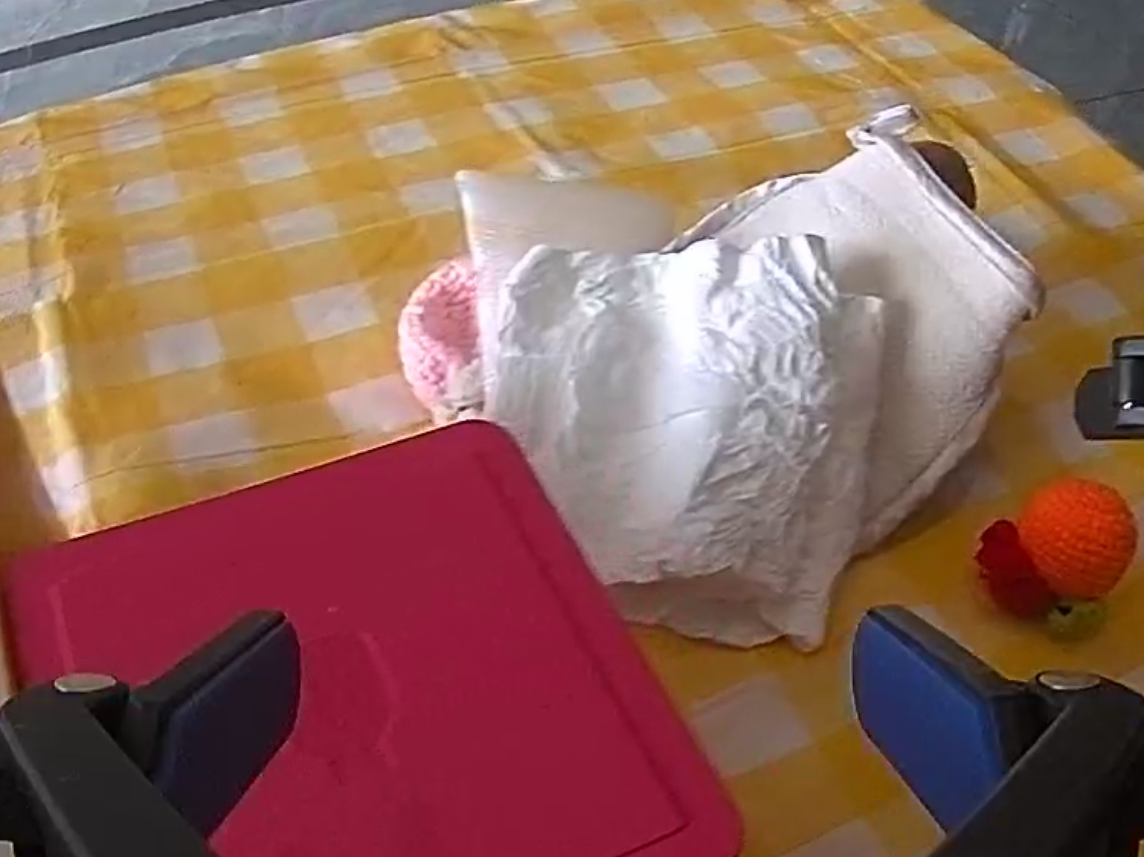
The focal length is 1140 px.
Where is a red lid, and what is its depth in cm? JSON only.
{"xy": [488, 766], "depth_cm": 19.4}
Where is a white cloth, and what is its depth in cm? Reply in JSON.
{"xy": [691, 401], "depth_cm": 34.3}
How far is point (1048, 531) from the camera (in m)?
0.337
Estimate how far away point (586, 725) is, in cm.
20.1
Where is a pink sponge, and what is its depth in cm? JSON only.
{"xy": [437, 325], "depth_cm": 40.1}
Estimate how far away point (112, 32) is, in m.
1.392
